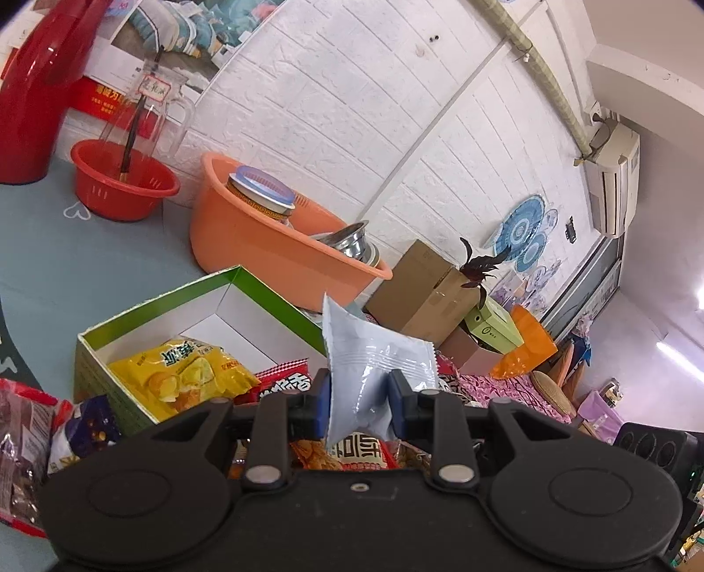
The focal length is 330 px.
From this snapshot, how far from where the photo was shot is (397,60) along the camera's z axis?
0.520 metres

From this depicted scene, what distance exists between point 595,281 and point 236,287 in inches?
115.08

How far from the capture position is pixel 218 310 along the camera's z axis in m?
0.339

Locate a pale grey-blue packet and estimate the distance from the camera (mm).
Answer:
(374, 374), 144 mm

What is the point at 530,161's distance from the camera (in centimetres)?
91.8

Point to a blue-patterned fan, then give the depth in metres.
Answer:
(522, 229), 1.147 metres

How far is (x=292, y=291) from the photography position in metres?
0.448

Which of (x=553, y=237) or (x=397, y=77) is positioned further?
(x=553, y=237)

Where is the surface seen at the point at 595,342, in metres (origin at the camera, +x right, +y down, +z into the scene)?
(2.629, 0.452, 2.956)

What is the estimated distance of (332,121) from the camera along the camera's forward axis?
0.559 m

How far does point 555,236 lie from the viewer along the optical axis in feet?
4.434

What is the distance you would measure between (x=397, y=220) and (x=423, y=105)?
0.982 feet

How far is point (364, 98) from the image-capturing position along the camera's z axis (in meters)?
0.552

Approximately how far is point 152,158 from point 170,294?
344 mm

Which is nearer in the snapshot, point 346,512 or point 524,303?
point 346,512

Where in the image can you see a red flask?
[40, 93]

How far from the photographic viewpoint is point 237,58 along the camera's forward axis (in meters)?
0.393

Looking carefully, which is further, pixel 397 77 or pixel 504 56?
pixel 504 56

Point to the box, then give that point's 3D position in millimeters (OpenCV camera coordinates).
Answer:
(253, 315), at (-114, 15, 334)

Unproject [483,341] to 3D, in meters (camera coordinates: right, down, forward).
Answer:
(0.415, 0.135, 1.044)

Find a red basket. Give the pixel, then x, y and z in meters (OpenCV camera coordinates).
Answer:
[119, 189], at (-0.283, -0.131, 0.291)

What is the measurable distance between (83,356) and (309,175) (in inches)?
22.15

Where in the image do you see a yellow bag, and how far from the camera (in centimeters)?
[185, 374], 19.0 centimeters
